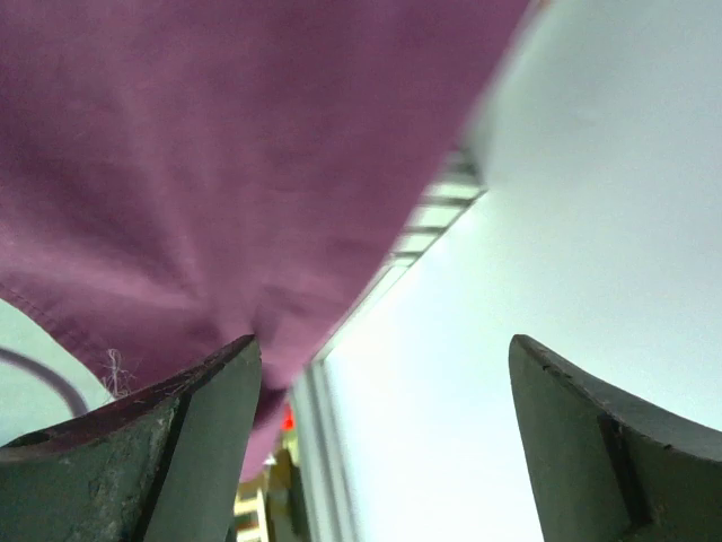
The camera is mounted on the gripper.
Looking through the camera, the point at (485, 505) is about 28.2 cm away.
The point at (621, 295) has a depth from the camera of 19.7 cm.
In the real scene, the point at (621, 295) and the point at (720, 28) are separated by 10.3 cm, point to point.
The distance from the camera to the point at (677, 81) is 17.2 cm.
